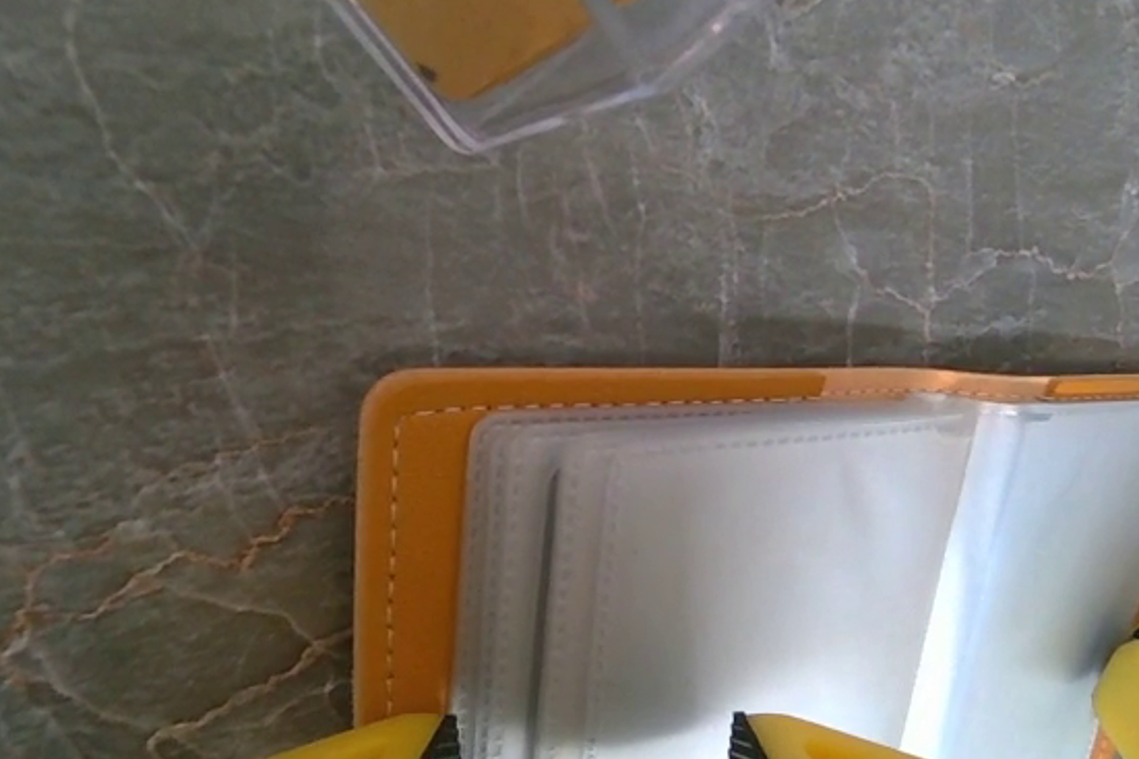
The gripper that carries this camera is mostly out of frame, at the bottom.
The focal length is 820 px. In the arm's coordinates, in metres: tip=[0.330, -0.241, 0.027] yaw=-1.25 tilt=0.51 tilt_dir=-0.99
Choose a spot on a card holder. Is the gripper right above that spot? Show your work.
Card holder: at (397, 553)
Going straight down, the gripper lands at: (583, 739)
Gap right in the image ≈ -0.019 m
Gap up in the image ≈ 0.026 m
Image right, in the arm's axes = (cos(yaw), sin(yaw)) = (cos(-1.25), sin(-1.25)) = (0.315, -0.949)
Image up, in the arm's axes = (-sin(yaw), cos(yaw)) = (0.949, 0.315)
Move = gap right × image right + gap up × image up = -0.019 × (0.315, -0.949) + 0.026 × (0.949, 0.315) = (0.019, 0.026) m
Target = tip + move = (0.330, -0.241) + (0.019, 0.026) = (0.349, -0.215) m
Distance to move = √(0.019² + 0.026²) = 0.032 m
Lined up (within 0.02 m)? 0.032 ≥ 0.02, so no
